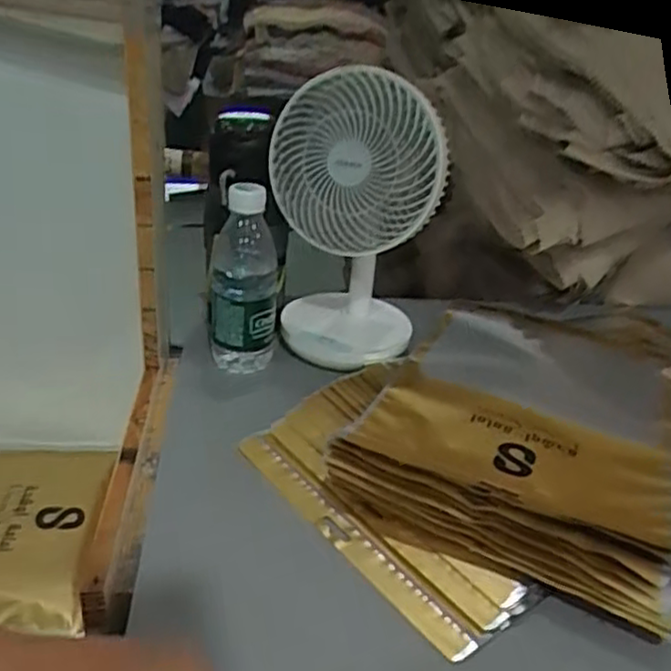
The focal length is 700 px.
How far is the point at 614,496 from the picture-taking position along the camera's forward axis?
0.52m

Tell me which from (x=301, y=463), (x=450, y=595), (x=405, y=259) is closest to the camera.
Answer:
(x=450, y=595)

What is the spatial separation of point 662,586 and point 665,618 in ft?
0.06

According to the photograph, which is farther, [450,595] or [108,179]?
[108,179]

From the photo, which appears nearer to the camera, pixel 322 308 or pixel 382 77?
pixel 382 77

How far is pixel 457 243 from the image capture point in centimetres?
100.9

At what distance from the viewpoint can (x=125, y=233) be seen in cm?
80.2

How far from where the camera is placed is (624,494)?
1.717ft

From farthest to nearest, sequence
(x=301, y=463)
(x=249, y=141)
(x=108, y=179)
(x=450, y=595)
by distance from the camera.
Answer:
(x=108, y=179)
(x=249, y=141)
(x=301, y=463)
(x=450, y=595)

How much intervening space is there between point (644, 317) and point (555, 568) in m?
0.49

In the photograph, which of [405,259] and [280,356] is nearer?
[280,356]

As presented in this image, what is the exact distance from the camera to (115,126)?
616 millimetres

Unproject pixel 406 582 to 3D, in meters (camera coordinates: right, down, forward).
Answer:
(0.046, 0.161, 0.459)

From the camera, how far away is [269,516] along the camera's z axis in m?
0.63

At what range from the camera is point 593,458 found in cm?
56.4

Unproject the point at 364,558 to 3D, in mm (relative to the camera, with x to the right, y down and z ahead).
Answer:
(20, 152, 478)

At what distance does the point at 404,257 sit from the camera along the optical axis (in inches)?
49.58

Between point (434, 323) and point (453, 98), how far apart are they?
368mm

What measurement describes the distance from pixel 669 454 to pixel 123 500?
43.7 cm

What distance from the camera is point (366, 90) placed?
61.1 centimetres

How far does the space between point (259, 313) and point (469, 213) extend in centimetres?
44.9

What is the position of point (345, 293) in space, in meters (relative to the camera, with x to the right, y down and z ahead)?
(0.011, -0.047, 0.771)

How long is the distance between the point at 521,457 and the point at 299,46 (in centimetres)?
236.6
